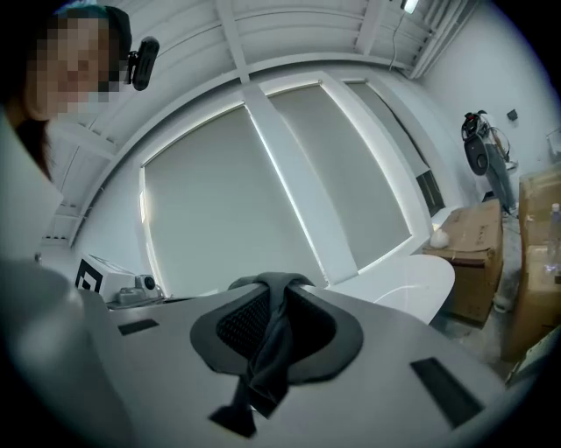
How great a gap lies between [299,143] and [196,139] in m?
1.113

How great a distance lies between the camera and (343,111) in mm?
1161

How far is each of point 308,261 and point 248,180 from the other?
2.801 feet

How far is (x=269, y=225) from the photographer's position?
1074mm

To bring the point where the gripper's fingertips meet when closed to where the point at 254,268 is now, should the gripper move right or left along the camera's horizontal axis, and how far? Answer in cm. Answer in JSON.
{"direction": "left", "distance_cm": 21.8}

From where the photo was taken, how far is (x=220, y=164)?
3.726 ft

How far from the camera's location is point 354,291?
0.750m

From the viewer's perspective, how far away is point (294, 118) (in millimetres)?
1139

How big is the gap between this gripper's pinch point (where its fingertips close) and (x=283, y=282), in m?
0.010

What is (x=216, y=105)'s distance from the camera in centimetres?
109.2

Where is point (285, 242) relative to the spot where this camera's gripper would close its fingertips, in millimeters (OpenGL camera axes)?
(32, -128, -952)

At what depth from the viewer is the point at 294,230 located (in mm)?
1070

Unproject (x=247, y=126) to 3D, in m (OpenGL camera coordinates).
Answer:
(-0.359, 0.978, -1.182)

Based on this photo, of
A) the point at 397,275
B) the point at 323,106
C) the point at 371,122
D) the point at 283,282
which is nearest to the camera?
the point at 283,282

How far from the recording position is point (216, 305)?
0.206ft

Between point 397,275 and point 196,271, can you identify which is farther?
point 196,271

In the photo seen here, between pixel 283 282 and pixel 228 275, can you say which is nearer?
pixel 283 282

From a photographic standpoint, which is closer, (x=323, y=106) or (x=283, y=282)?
(x=283, y=282)

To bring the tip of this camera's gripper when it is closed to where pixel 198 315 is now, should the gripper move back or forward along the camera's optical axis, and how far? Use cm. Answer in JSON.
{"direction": "back", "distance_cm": 5.6}

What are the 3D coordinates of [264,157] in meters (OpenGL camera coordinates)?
(-0.165, 0.584, -1.141)

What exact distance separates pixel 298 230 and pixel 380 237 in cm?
75.7

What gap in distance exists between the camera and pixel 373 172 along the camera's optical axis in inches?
42.80

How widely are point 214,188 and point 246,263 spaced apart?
728 mm

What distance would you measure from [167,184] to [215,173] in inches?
23.34

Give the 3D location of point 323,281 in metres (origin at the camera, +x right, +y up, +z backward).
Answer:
(0.348, -0.510, -1.024)

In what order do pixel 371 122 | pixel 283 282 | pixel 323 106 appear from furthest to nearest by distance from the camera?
pixel 323 106 > pixel 371 122 > pixel 283 282

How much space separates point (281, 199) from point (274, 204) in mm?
74
